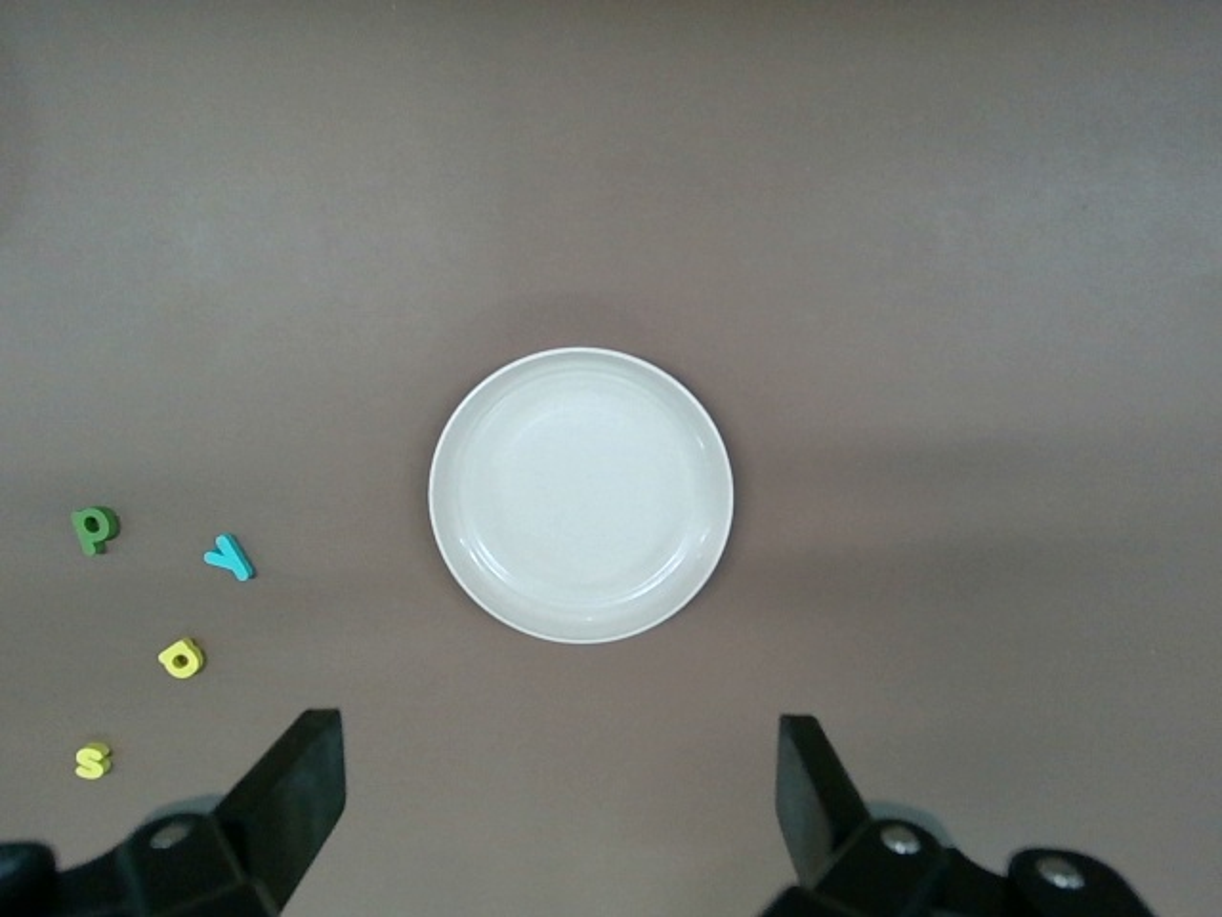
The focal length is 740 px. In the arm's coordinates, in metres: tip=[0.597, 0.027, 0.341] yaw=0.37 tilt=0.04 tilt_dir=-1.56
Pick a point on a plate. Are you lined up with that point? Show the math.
Plate: at (583, 486)
Where the gripper would land: (602, 472)
Error right in the image ≈ -0.012 m
Error up in the image ≈ -0.009 m
Image right, in the arm's axes = (cos(yaw), sin(yaw)) = (cos(0.37), sin(0.37)) = (0.932, 0.362)
Image up, in the arm's axes = (-sin(yaw), cos(yaw)) = (-0.362, 0.932)
Move = error right · image right + error up · image up = -0.012 · (0.932, 0.362) + (-0.009) · (-0.362, 0.932) = (-0.008, -0.013) m
New position = tip + move = (0.597, 0.027) + (-0.008, -0.013) = (0.589, 0.014) m
Distance to move = √((-0.008)² + (-0.013)²) = 0.015 m
Lined up (within 0.02 m)? 0.015 < 0.02, so yes
